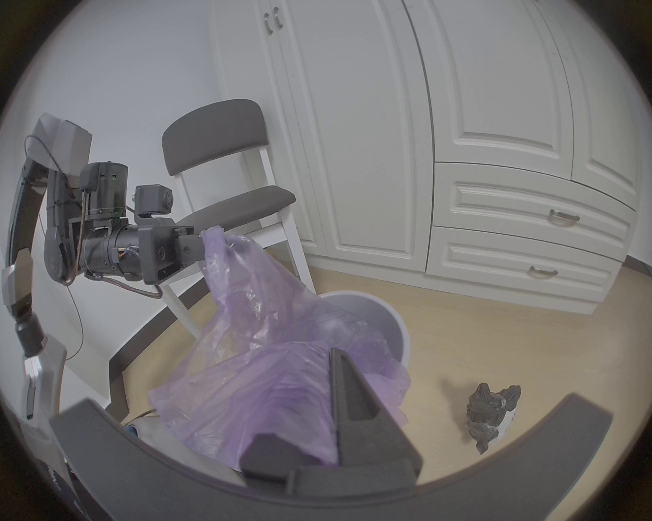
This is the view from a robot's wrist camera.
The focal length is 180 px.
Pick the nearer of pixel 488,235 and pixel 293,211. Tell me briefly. It's pixel 488,235.
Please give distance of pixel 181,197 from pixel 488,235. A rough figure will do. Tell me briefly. Approximately 40 inches.
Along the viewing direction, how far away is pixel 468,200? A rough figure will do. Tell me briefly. It's 15 inches away.
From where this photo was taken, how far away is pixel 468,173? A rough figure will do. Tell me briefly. Depth: 13 inches.
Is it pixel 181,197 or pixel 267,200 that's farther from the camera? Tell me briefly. Pixel 181,197, it's more distant.
